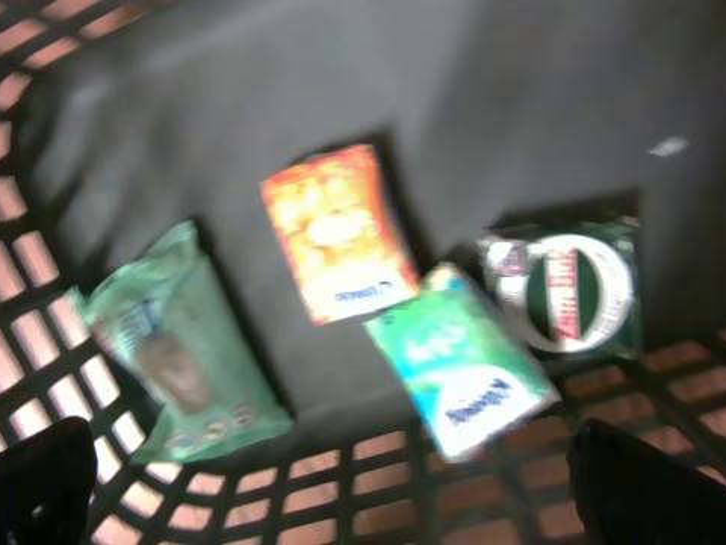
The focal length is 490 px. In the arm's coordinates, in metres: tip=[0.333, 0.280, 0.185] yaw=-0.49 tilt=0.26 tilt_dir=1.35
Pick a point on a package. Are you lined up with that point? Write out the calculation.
Package: at (335, 226)
Where the gripper would land: (345, 286)
Error right in the picture ≈ -0.006 m
Error up in the picture ≈ 0.028 m
Picture right, in the arm's axes = (cos(yaw), sin(yaw)) = (cos(-0.49), sin(-0.49)) = (0.882, -0.471)
Picture up, in the arm's axes = (-sin(yaw), cos(yaw)) = (0.471, 0.882)
Move = error right · picture right + error up · picture up = -0.006 · (0.882, -0.471) + 0.028 · (0.471, 0.882) = (0.008, 0.028) m
Goal = tip + move = (0.333, 0.280) + (0.008, 0.028) = (0.341, 0.308) m
Length of the move = √(0.008² + 0.028²) = 0.029 m
Lined up (within 0.02 m)? 0.029 ≥ 0.02, so no
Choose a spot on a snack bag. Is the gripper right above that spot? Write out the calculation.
Snack bag: at (477, 383)
Where the gripper would land: (345, 286)
Error right in the picture ≈ 0.056 m
Error up in the picture ≈ -0.035 m
Picture right, in the arm's axes = (cos(yaw), sin(yaw)) = (cos(-0.49), sin(-0.49)) = (0.882, -0.471)
Picture up, in the arm's axes = (-sin(yaw), cos(yaw)) = (0.471, 0.882)
Move = error right · picture right + error up · picture up = 0.056 · (0.882, -0.471) + (-0.035) · (0.471, 0.882) = (0.033, -0.057) m
Goal = tip + move = (0.333, 0.280) + (0.033, -0.057) = (0.366, 0.223) m
Length of the move = √(0.033² + (-0.057)²) = 0.066 m
Lined up (within 0.02 m)? 0.066 ≥ 0.02, so no
